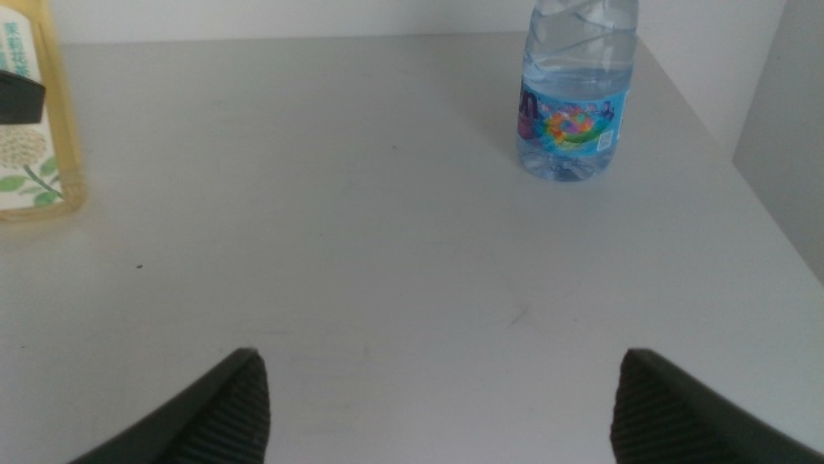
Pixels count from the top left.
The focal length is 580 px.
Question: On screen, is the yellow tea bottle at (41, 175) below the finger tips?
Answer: No.

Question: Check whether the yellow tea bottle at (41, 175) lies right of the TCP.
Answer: no

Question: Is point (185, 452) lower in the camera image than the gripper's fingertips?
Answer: Yes.

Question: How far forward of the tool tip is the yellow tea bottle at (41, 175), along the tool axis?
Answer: 220 millimeters from the fingertips.

